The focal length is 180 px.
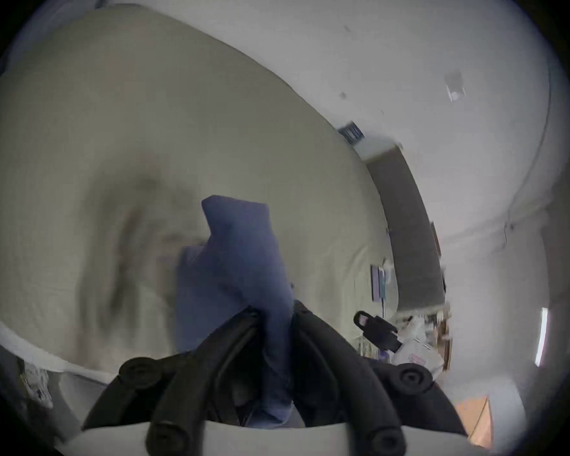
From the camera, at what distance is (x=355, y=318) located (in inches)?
13.96

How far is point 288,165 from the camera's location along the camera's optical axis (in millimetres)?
511

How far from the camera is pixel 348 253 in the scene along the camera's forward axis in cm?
62.3

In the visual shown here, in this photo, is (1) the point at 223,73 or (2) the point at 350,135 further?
(2) the point at 350,135

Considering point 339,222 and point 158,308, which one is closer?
point 158,308

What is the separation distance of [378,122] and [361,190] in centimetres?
59.2

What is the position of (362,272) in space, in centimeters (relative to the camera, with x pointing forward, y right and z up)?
(67.6, 31.3, -17.9)

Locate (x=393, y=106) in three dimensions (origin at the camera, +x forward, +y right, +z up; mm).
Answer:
(898, 731, 804)

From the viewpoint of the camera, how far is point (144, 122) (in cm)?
23.2

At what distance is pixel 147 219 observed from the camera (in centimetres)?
21.9

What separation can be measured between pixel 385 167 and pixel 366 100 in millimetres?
496

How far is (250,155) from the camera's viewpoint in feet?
1.347

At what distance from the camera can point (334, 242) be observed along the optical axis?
1.870 feet

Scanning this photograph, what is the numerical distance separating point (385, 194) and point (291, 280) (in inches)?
40.88

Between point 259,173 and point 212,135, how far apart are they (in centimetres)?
14.1

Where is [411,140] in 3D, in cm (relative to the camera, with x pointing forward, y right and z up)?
(113.6, 103.1, 70.7)

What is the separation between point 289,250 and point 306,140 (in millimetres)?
470

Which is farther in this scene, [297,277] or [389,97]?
[389,97]

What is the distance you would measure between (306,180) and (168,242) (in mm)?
436

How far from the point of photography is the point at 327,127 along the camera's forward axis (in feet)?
3.099

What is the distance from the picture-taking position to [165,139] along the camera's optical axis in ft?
0.856

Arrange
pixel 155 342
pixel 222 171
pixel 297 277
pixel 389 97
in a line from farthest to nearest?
1. pixel 389 97
2. pixel 297 277
3. pixel 222 171
4. pixel 155 342

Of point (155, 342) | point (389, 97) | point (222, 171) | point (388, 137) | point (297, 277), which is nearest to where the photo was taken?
point (155, 342)
